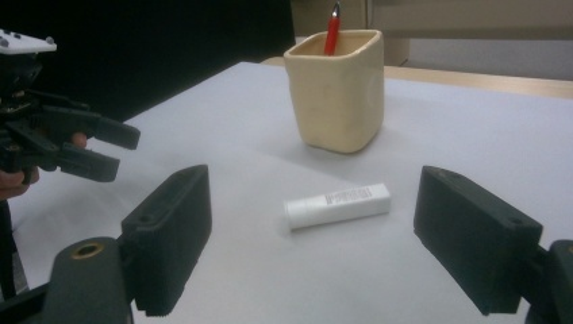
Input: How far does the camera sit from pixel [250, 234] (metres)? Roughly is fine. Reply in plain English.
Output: Pixel [250, 234] is at a depth of 0.26 metres.
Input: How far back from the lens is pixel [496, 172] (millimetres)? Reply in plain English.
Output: Pixel [496, 172] sits 266 millimetres from the camera.
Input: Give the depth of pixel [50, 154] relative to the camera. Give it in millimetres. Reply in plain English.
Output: The camera is separated from pixel [50, 154] by 227 millimetres.
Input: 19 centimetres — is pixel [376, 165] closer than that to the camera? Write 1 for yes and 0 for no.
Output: 0
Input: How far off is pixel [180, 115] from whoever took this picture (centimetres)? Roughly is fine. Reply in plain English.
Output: The estimated depth of pixel [180, 115] from the camera is 51 centimetres.
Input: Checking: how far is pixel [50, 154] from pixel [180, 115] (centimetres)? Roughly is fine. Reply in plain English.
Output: Taking depth into account, pixel [50, 154] and pixel [180, 115] are 29 centimetres apart.
